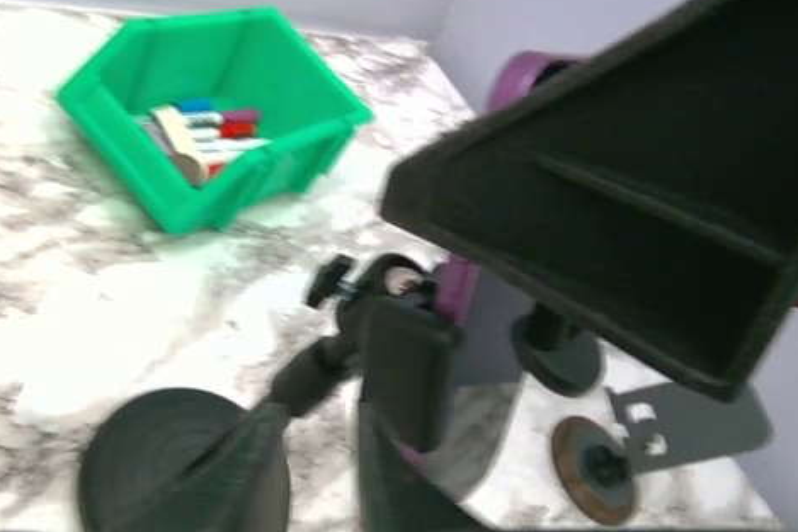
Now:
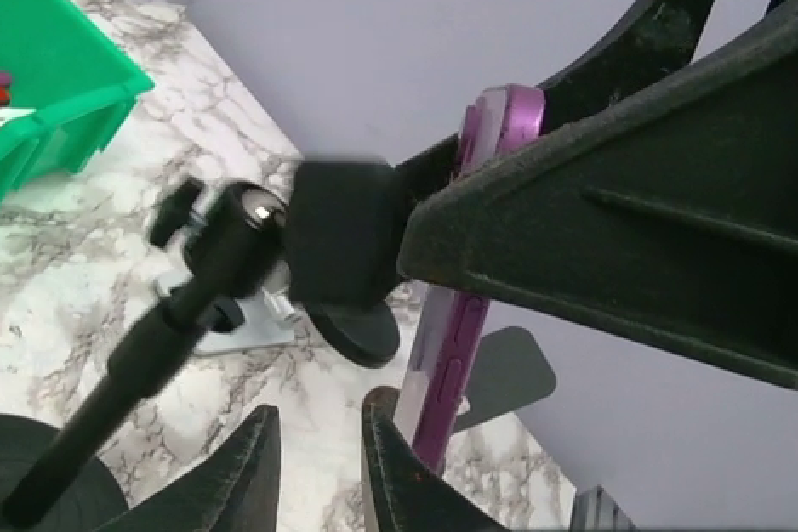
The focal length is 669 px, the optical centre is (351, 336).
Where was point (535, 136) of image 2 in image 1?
moved
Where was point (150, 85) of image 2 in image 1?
[370, 117]
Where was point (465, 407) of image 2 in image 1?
[662, 448]
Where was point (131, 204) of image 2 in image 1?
[348, 224]
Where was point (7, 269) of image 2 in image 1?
[235, 274]
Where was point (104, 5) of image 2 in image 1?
[351, 46]
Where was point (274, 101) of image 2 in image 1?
hidden
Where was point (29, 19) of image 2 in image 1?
[277, 64]
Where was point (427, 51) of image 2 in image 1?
hidden
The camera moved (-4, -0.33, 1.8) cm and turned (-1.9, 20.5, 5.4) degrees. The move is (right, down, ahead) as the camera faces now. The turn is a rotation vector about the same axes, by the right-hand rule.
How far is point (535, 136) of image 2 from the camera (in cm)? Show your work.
Match in image 1: it moved, so can't triangulate
Estimated depth ~ 12.7 cm
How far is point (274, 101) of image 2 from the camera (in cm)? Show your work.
Match in image 1: hidden, so can't triangulate
Estimated depth ~ 77.8 cm
